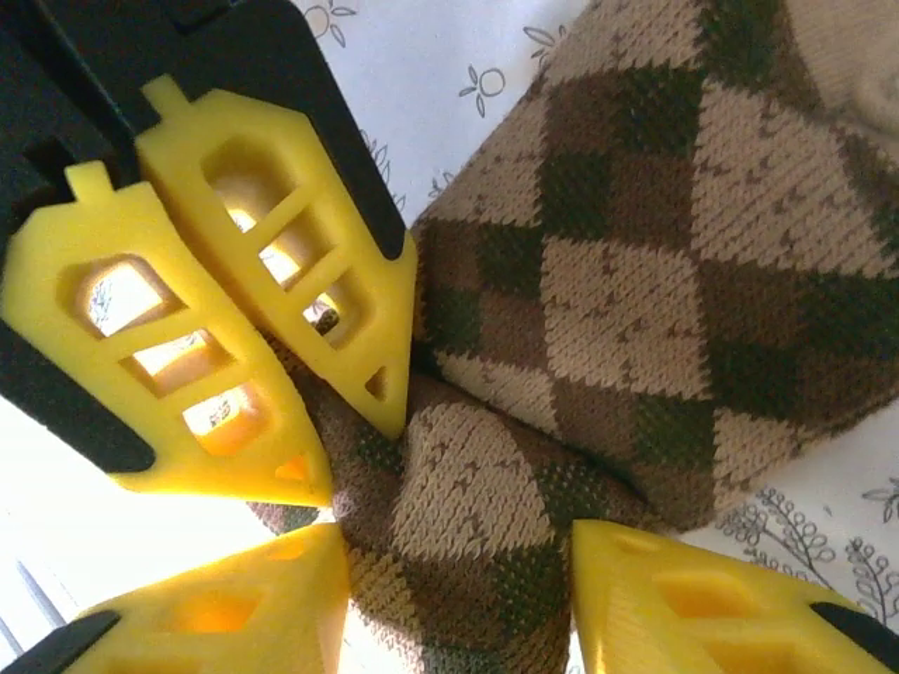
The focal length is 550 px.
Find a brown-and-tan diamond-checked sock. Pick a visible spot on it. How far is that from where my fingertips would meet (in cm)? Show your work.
Where the fingertips would meet: at (460, 545), depth ≈ 9.3 cm
Brown-and-tan diamond-checked sock: at (660, 287), depth ≈ 8.3 cm
Forward = object depth - fingertip depth = 8.3 - 9.3 = -1.0 cm
Right of the fingertips ≈ 3.0 cm
Down from the fingertips ≈ -4.3 cm
Distance = √(forward² + right² + down²) = √((-1.0)² + 3.0² + (-4.3)²) = 5.3 cm
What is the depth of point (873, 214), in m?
0.07
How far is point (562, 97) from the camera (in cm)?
8.9
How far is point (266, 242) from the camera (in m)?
0.07
